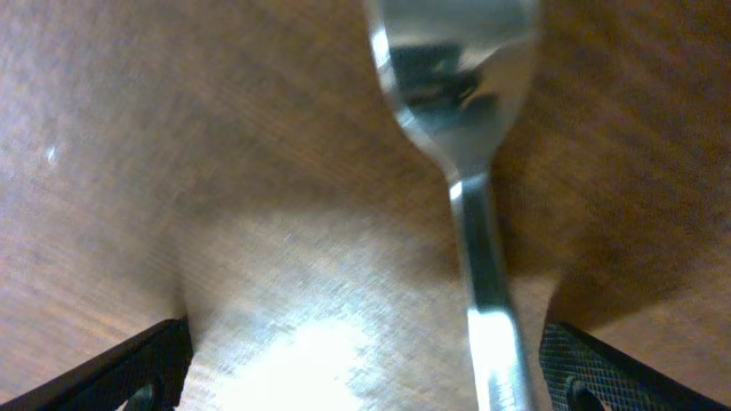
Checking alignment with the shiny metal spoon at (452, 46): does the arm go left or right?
Right.

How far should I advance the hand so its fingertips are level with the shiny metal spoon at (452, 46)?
About 1.2 cm.

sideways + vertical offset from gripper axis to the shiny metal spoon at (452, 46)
1.9 cm right, 6.9 cm up.

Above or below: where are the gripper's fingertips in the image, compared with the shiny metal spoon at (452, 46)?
Below.

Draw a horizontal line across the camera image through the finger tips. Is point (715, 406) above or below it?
Below.

